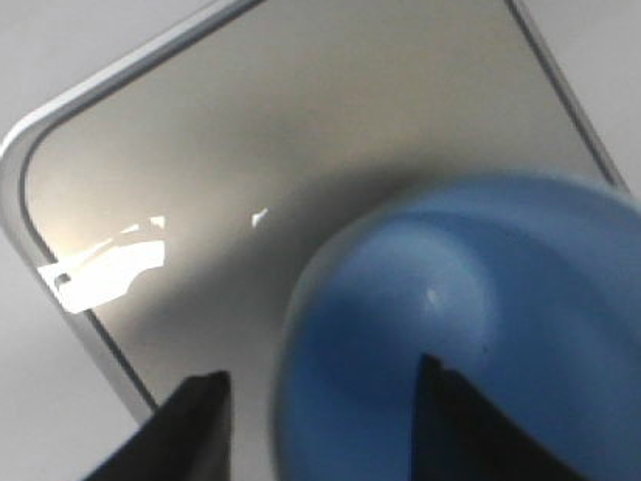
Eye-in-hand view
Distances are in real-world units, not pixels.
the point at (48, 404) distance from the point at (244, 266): 7.8 centimetres
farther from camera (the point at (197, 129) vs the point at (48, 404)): The point at (48, 404)
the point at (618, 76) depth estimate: 23.9 centimetres
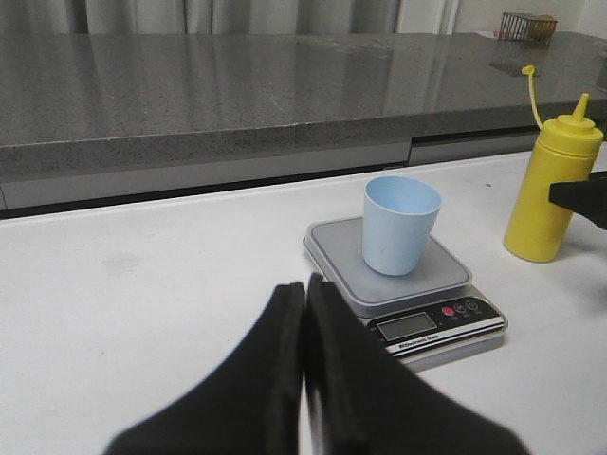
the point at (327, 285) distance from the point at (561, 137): 47.0 centimetres
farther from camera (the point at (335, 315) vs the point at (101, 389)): The point at (101, 389)
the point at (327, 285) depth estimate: 11.9 centimetres
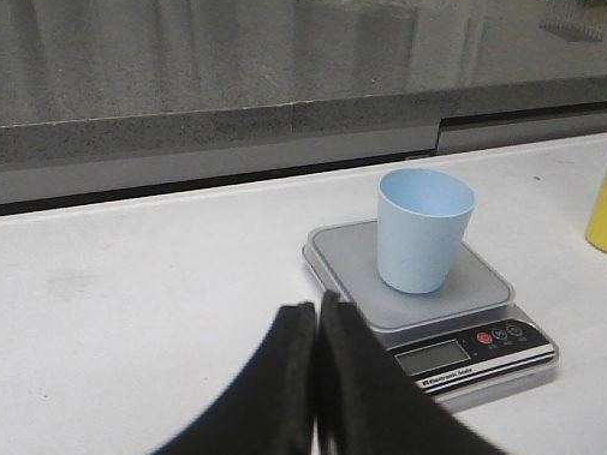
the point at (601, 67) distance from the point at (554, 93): 11.2 centimetres
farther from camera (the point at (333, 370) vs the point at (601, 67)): The point at (601, 67)
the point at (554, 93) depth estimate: 79.1 centimetres
